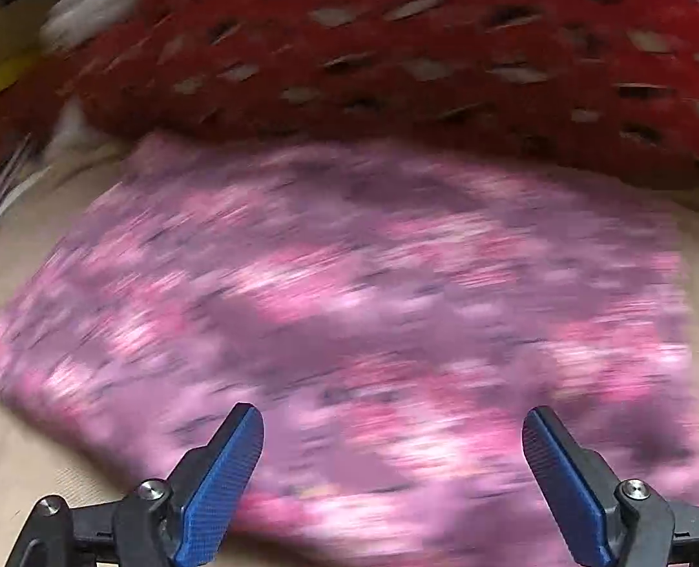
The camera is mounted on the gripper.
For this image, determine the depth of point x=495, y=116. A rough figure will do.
Approximately 13 inches
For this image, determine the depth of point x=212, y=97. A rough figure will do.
Approximately 16 inches
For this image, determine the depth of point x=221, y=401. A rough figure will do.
Approximately 6 inches
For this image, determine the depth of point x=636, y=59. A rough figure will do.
Approximately 9 inches
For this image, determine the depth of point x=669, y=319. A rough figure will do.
Approximately 6 inches
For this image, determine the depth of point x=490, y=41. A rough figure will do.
Approximately 11 inches
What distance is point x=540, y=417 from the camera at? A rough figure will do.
Approximately 4 inches
